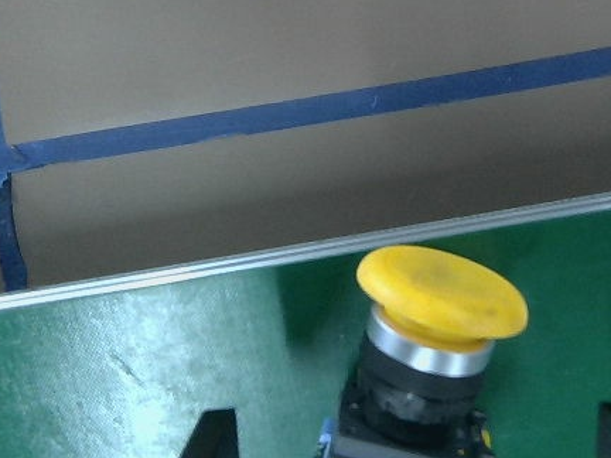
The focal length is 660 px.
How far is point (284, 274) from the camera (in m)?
0.176
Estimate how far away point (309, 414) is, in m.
0.179
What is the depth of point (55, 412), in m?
0.182
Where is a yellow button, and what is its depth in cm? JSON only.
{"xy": [439, 297], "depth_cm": 15.0}
